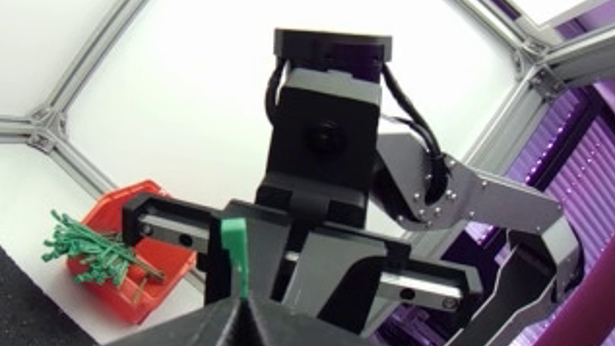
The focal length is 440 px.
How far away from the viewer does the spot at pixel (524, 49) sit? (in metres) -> Its depth is about 0.762 metres.
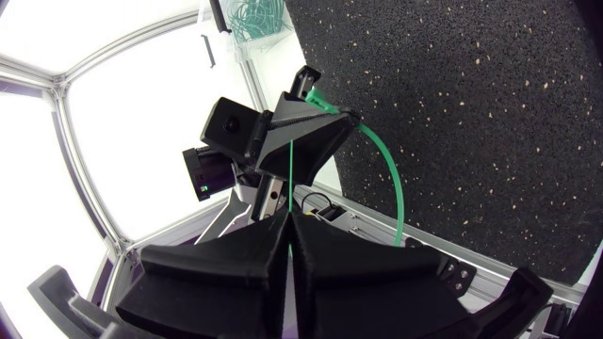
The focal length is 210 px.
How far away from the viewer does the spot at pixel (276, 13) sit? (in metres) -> Its depth is about 0.403 metres.
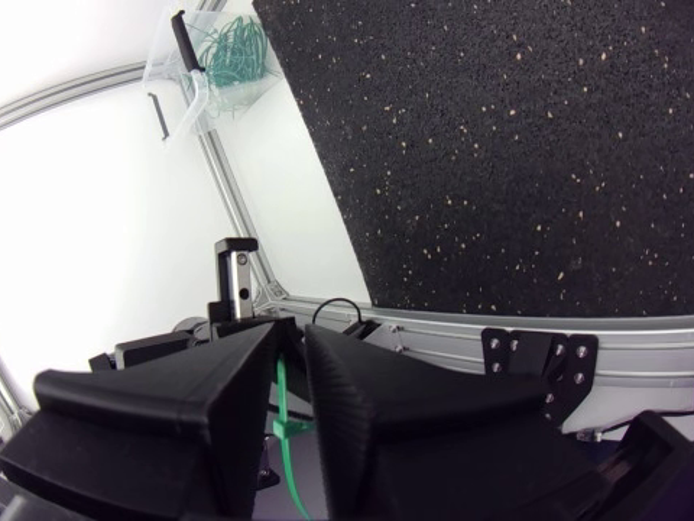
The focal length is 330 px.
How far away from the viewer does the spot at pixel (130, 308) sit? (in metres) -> Its depth is about 0.637 metres.
